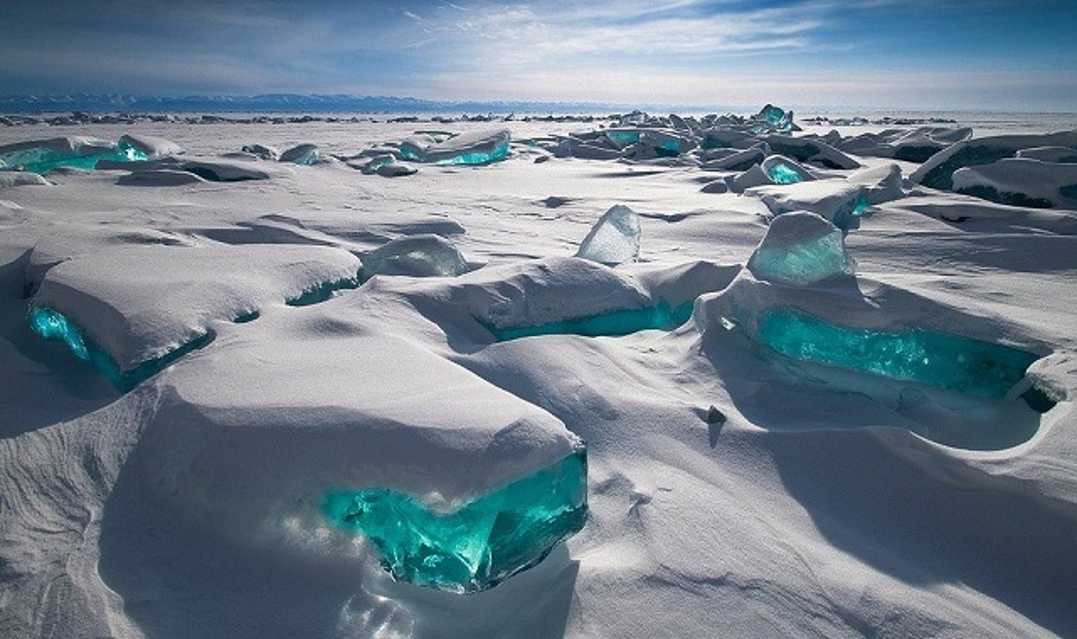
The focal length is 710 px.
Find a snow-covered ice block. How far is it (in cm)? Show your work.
Pixel: (364, 453)
Endpoints: (159, 406), (586, 503)
Apparent span = √((586 − 159)² + (503 − 406)²) = 438 px
Actual span ≈ 86.4 cm
Depth = focal length × actual span ÷ apparent span = 710 × 86.4 ÷ 438 = 140.1 cm
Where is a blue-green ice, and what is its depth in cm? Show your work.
Pixel: (468, 527)
Endpoints: (334, 523), (586, 513)
Apparent span = √((586 − 334)² + (523 − 513)²) = 252 px
Actual span ≈ 48.2 cm
Depth = focal length × actual span ÷ apparent span = 710 × 48.2 ÷ 252 = 135.8 cm
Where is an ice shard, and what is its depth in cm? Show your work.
Pixel: (897, 352)
Endpoints: (759, 328), (1022, 375)
Apparent span = √((1022 − 759)² + (375 − 328)²) = 267 px
Actual span ≈ 78.6 cm
Depth = focal length × actual span ÷ apparent span = 710 × 78.6 ÷ 267 = 209.0 cm
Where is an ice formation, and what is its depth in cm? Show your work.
Pixel: (182, 293)
Endpoints: (34, 306), (357, 266)
Apparent span = √((357 − 34)² + (306 − 266)²) = 325 px
Actual span ≈ 96.9 cm
Depth = focal length × actual span ÷ apparent span = 710 × 96.9 ÷ 325 = 211.7 cm
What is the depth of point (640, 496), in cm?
154.7
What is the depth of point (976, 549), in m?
1.443
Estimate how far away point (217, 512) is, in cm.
138.8
